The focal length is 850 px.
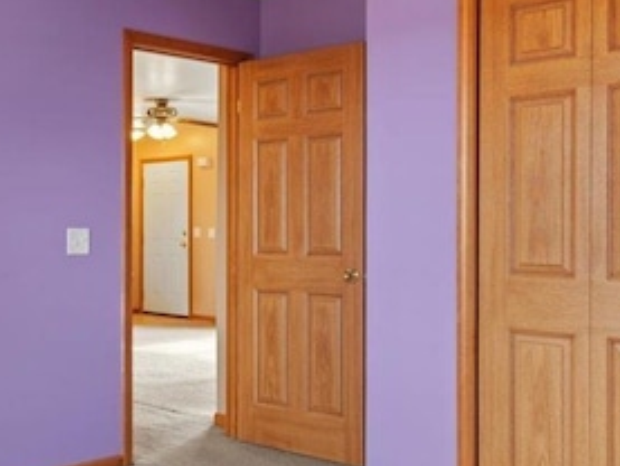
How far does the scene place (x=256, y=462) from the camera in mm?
4272

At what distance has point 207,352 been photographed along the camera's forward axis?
786cm

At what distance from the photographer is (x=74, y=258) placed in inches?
154

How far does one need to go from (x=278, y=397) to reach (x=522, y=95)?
2.19m

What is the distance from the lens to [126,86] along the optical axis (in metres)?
4.15

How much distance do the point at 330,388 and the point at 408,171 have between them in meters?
1.46

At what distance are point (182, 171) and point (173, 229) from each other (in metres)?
0.77

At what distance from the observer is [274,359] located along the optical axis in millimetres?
4600

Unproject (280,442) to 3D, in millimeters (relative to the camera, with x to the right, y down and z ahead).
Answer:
(-164, 1117, 4560)

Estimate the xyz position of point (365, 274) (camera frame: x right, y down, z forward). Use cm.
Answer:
(23, 19, 388)

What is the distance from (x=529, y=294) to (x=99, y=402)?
2065 mm

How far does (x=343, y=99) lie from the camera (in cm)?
434

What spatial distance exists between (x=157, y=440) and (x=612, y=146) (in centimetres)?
285

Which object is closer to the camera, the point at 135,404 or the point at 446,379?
the point at 446,379

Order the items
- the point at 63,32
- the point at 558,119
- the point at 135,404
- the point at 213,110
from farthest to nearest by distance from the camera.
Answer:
the point at 213,110 > the point at 135,404 > the point at 63,32 > the point at 558,119

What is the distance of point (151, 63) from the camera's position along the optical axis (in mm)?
6644

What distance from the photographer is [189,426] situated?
4988 mm

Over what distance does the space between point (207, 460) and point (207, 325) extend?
5982 millimetres

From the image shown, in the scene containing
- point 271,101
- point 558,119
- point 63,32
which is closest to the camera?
point 558,119

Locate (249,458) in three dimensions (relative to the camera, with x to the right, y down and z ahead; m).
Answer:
(-0.32, 1.15, 4.35)

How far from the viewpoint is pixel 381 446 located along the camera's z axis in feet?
11.3

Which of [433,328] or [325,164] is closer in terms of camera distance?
[433,328]
